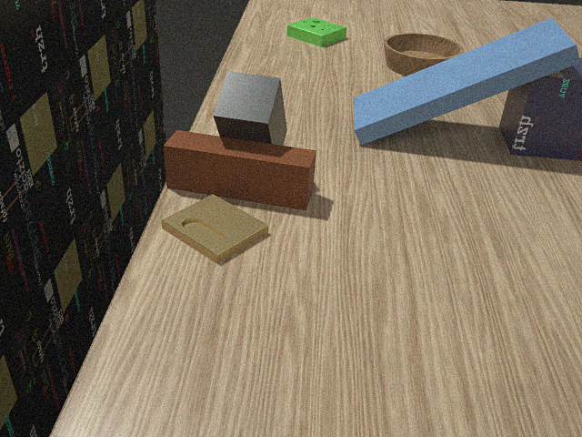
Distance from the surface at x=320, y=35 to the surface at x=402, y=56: 14.7 cm
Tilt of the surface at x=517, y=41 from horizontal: 29°
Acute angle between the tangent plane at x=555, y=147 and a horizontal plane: 90°
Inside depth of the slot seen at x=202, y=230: 0.3 cm
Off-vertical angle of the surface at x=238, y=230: 90°
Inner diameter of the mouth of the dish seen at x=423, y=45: 9.9 cm
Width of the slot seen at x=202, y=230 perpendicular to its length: 1.7 cm
